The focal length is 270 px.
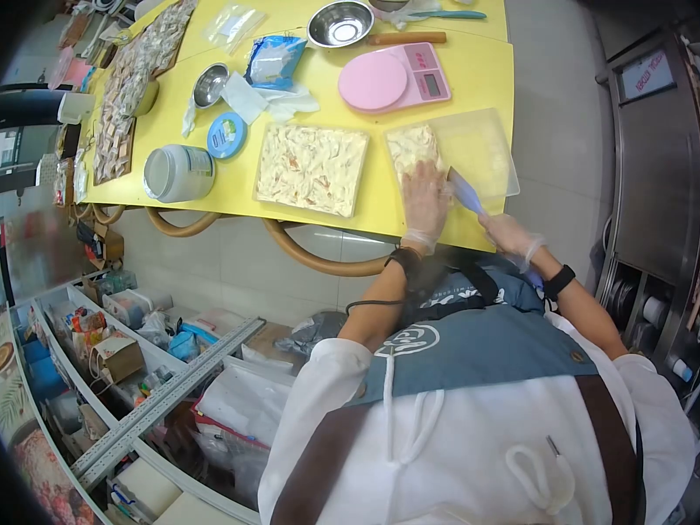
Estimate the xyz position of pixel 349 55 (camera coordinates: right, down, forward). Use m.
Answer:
(-0.012, -0.463, 0.473)

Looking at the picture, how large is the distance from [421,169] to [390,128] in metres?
0.116

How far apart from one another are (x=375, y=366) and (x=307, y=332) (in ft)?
3.680

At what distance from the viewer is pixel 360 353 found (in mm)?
310

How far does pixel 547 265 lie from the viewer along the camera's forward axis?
0.311m

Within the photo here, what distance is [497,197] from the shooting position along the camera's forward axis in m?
0.478

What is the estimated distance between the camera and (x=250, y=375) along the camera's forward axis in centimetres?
109.7

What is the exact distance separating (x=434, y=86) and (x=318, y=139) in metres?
0.263

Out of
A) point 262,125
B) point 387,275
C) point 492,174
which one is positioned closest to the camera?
point 387,275

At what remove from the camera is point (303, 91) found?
50.9 centimetres

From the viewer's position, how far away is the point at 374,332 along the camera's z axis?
36.5 centimetres

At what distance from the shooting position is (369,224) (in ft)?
1.801

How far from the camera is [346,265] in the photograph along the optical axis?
63.6cm

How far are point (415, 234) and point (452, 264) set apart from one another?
89mm

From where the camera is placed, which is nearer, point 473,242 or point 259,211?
point 473,242

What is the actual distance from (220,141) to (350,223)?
0.396m

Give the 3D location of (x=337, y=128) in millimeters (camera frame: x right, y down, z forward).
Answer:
(-30, -276, 507)

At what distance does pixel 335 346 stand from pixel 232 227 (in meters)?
1.538

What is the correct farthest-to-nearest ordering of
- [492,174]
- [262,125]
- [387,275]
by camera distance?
[262,125] > [492,174] > [387,275]

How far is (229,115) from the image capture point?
55.3 cm

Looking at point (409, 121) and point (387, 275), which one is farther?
point (409, 121)

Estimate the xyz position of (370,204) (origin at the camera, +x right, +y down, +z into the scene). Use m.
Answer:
(0.042, -0.118, 0.539)
